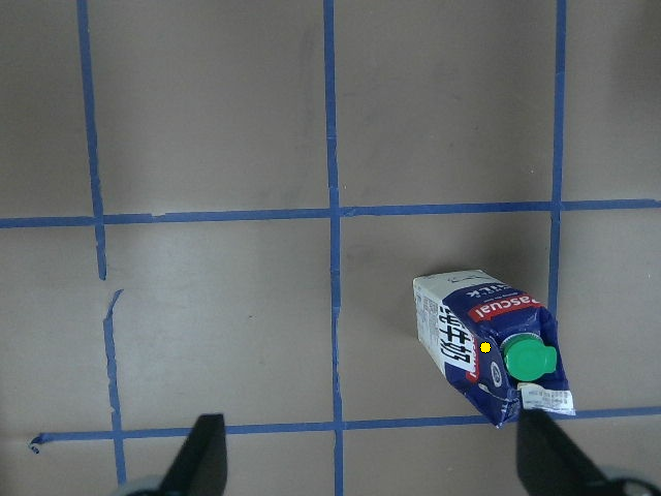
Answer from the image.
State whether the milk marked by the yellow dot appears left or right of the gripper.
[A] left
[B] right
[B] right
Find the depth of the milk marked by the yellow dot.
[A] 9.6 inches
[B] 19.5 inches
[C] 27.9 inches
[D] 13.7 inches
[D] 13.7 inches
